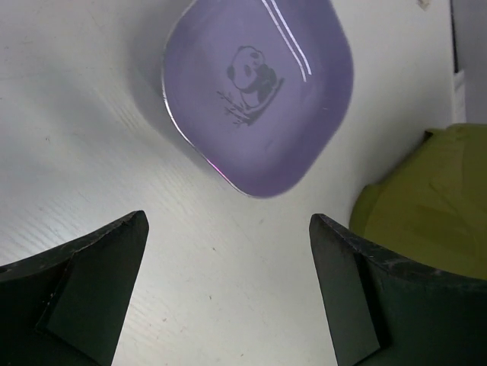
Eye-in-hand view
- the lavender plate seen at (257,74) camera range: 229 mm
- the lavender plate seen at (257,74) left-right relation to gripper: Right
